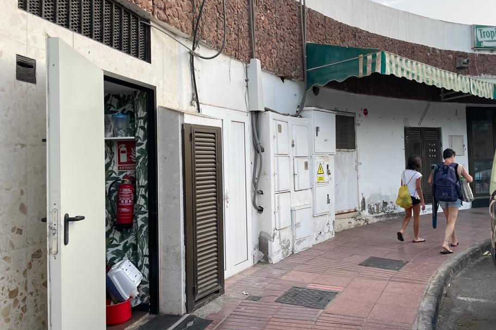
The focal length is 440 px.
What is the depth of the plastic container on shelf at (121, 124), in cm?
493.4
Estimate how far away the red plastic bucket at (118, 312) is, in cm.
437.9
